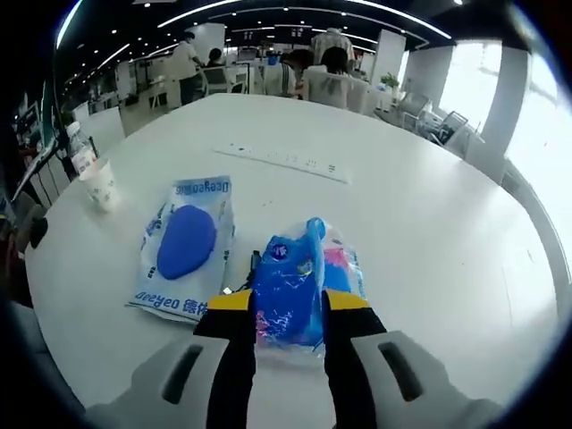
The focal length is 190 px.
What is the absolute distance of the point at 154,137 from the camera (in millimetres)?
441

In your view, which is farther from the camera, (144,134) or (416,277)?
(144,134)

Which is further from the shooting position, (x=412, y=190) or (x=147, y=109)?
(x=147, y=109)

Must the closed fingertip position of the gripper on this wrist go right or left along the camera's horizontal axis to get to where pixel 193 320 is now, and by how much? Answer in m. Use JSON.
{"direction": "left", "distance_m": 0.100}

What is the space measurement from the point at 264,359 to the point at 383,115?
2.661m

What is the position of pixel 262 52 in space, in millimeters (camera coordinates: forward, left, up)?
(2532, 482, 2904)

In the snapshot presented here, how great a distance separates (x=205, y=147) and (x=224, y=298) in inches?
15.50

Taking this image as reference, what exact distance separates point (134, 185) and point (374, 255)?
1.445 feet

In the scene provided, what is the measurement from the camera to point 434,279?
0.201 metres

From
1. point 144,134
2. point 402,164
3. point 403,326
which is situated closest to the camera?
point 403,326

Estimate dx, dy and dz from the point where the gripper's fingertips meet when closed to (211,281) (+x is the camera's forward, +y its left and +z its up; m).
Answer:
(0.046, 0.091, -0.018)

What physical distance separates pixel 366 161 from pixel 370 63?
525.4 centimetres

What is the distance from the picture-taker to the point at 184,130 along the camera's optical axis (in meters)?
0.467

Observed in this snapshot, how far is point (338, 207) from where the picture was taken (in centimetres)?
28.7

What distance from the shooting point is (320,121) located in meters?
0.571

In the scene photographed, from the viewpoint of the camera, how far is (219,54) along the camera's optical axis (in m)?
1.819

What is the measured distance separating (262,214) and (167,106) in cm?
481.9

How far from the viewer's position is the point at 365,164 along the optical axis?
1.294 feet

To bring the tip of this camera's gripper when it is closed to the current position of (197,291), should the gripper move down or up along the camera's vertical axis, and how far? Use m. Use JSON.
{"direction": "down", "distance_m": 0.027}

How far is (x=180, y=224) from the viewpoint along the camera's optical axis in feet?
0.711

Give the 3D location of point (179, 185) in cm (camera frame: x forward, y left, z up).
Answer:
(26.0, 17.2, 4.0)

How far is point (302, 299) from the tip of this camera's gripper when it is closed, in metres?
0.010

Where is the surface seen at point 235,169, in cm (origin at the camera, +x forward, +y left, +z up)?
(33.5, 9.8, 7.7)

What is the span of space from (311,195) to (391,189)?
17.6 cm

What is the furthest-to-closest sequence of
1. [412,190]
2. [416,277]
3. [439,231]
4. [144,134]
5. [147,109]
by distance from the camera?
[147,109]
[144,134]
[412,190]
[439,231]
[416,277]

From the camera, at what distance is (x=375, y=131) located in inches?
23.17

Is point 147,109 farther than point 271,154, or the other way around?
point 147,109
